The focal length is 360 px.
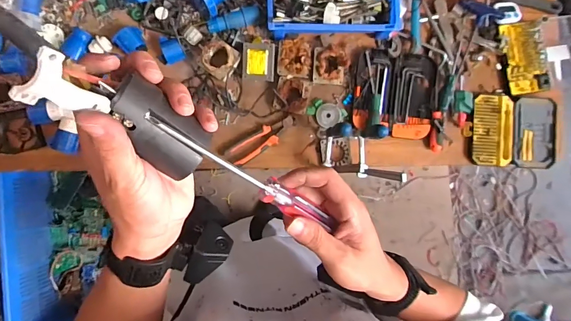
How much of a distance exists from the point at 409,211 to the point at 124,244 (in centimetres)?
166.2

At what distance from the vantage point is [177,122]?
237 millimetres

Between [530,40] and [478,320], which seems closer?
[478,320]

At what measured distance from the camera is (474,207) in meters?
1.823

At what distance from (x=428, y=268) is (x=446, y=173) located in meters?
0.473

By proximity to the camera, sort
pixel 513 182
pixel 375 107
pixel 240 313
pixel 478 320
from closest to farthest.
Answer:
pixel 240 313
pixel 478 320
pixel 375 107
pixel 513 182

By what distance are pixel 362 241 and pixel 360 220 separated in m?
0.017

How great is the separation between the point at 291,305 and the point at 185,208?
0.576 feet

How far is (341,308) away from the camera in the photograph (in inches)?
13.95

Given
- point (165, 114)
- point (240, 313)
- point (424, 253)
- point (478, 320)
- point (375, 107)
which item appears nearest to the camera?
point (165, 114)

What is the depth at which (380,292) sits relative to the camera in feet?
1.072

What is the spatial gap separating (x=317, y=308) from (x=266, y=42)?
664 mm

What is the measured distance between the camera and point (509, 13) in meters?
0.978

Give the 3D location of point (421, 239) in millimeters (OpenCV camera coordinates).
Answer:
(663, 385, 1743)

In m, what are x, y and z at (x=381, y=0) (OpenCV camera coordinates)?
(0.233, -0.391, 0.868)

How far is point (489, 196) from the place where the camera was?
186.2 cm

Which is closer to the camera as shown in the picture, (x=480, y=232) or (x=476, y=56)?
(x=476, y=56)

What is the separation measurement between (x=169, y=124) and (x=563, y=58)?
3.930ft

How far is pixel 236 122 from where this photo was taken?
893mm

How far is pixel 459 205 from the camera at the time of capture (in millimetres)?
1795

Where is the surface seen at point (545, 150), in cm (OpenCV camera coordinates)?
(73.4, -2.9, 100.8)

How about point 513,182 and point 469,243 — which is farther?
point 513,182

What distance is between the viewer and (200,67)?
879 millimetres
